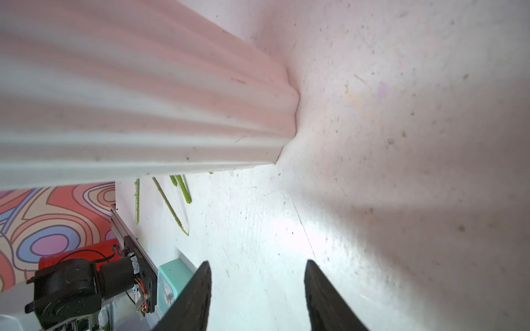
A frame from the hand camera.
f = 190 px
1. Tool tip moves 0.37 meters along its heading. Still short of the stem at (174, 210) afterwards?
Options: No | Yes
No
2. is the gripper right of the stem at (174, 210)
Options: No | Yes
Yes
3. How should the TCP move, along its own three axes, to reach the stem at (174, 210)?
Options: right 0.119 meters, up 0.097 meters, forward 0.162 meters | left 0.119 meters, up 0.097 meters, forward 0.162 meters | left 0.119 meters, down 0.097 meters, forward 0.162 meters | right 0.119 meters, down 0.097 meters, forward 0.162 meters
left 0.119 meters, down 0.097 meters, forward 0.162 meters
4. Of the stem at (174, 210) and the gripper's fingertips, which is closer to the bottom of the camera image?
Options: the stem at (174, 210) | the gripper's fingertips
the gripper's fingertips
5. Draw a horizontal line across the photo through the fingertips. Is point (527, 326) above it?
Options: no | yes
no
